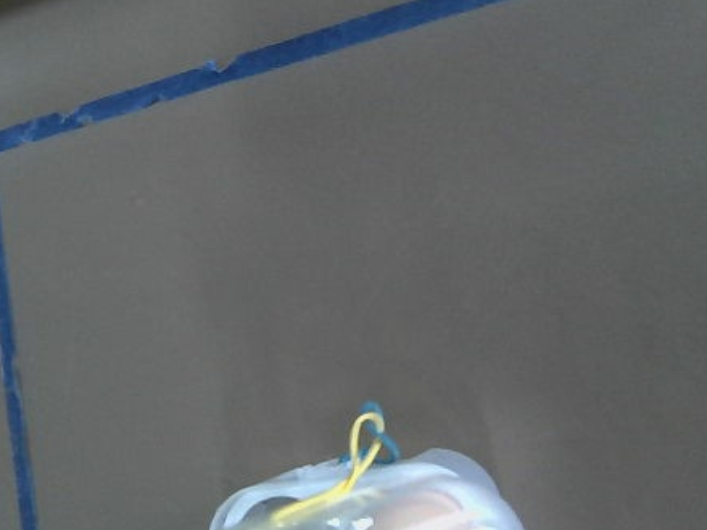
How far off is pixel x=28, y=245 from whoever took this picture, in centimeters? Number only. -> 33.8
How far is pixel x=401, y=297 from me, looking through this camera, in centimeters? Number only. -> 28.3
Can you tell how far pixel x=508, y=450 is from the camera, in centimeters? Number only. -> 26.9
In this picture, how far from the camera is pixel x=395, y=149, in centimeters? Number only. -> 28.5
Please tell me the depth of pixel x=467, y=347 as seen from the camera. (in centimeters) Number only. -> 27.5
